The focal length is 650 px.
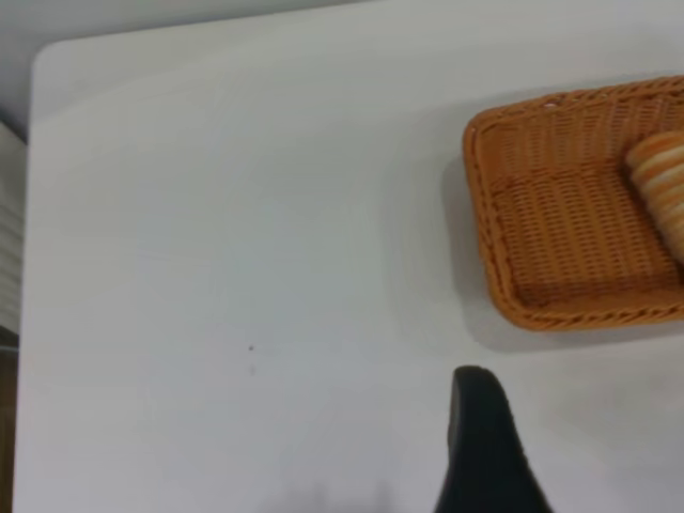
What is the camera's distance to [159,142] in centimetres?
66.5

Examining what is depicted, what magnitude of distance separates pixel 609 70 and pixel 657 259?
0.692 ft

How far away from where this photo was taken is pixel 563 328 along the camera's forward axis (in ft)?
1.637

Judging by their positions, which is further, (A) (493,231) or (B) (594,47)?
(B) (594,47)

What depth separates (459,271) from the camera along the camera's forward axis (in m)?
0.613

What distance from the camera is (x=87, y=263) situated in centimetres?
62.6

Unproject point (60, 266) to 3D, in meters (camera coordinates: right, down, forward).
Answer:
(-0.274, 0.002, 0.626)

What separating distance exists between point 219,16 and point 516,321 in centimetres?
46.9

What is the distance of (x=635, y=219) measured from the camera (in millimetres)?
611

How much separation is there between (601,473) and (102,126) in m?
0.573

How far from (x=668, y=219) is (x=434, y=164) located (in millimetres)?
215

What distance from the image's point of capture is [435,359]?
587mm

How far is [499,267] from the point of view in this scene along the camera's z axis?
52.1cm

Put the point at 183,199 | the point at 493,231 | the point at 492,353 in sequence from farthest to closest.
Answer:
the point at 183,199
the point at 492,353
the point at 493,231

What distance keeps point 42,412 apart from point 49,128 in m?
0.286

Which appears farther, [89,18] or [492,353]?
[89,18]

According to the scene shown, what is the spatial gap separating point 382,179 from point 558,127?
6.64 inches

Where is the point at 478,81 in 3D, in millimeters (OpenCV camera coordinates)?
(133, -188, 677)

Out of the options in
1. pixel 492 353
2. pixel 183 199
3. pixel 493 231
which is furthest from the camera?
pixel 183 199

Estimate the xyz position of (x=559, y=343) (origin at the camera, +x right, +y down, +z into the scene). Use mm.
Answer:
(188, 71, 588)

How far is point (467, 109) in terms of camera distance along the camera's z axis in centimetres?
66.7

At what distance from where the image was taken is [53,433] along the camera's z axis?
57.6 centimetres

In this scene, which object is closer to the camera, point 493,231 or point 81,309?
point 493,231
